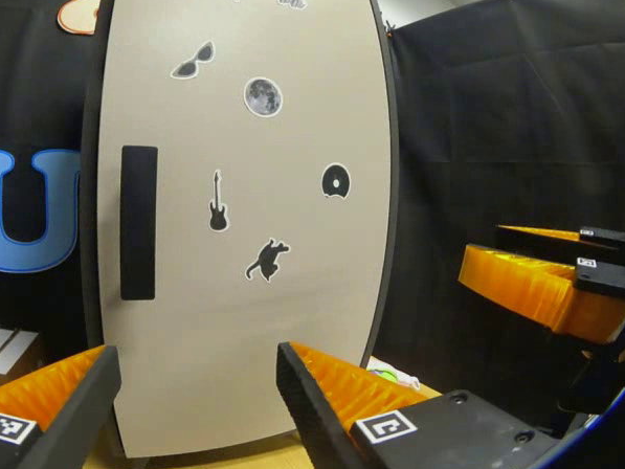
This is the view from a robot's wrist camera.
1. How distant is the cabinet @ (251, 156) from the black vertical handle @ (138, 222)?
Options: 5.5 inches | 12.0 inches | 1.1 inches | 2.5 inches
5.5 inches
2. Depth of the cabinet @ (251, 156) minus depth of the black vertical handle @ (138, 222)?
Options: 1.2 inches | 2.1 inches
2.1 inches
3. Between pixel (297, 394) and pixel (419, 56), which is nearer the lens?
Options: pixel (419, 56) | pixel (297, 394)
pixel (297, 394)
